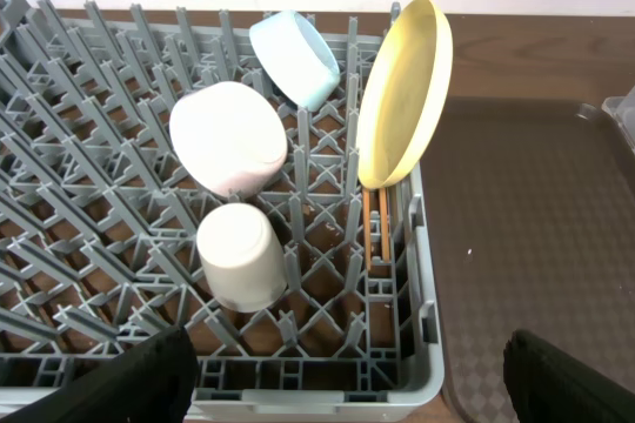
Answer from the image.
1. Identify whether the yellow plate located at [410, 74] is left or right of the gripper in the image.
right
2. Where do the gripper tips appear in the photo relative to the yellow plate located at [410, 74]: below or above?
below
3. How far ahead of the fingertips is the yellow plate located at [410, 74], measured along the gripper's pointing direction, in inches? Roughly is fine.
14in
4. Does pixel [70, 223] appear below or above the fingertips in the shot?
above
